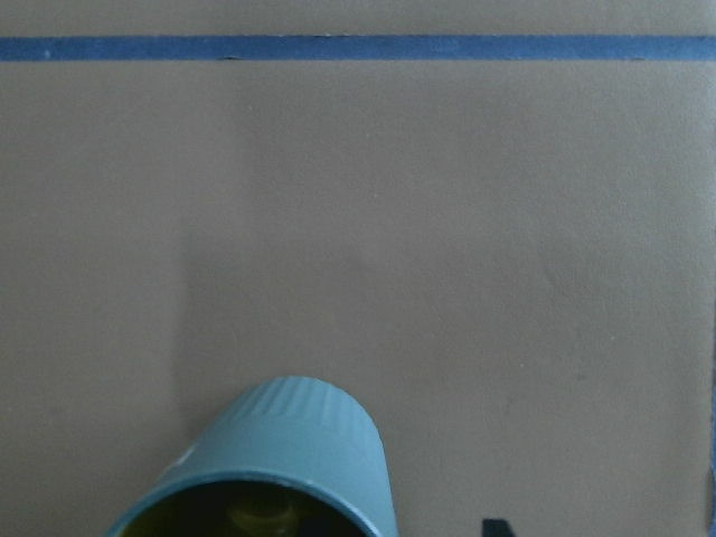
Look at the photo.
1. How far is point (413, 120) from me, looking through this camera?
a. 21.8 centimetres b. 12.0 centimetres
a
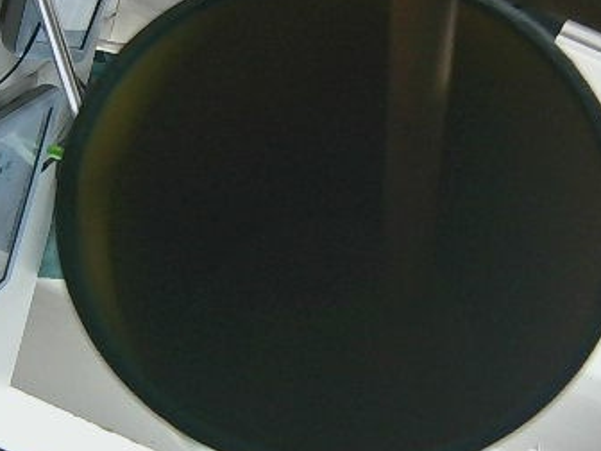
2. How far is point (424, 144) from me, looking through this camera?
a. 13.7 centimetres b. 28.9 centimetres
a
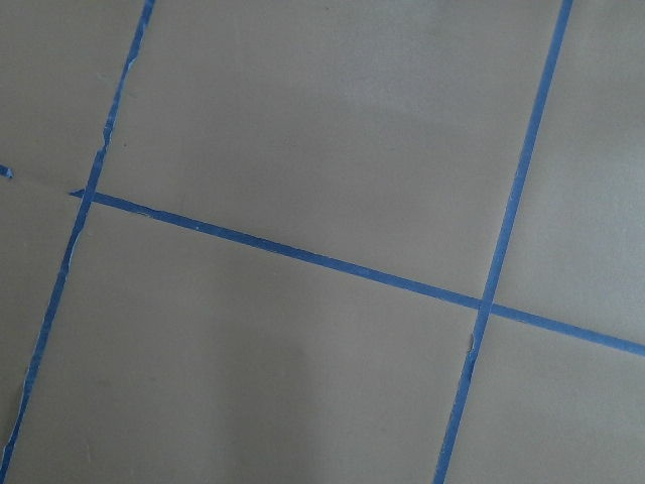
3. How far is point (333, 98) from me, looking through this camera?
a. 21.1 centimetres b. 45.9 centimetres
b
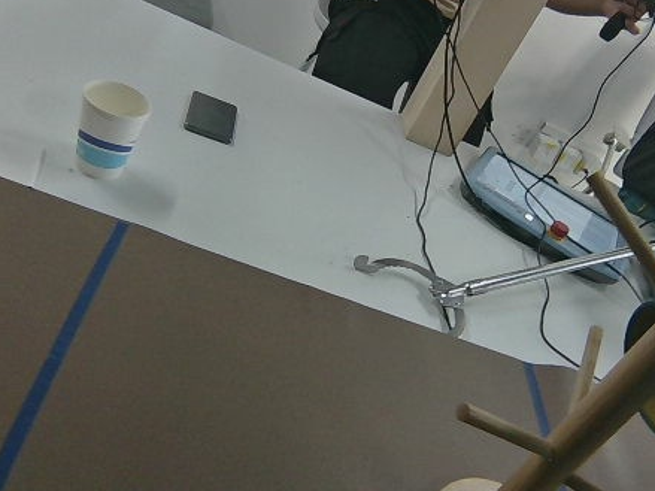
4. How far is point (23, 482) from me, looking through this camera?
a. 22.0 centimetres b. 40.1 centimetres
b
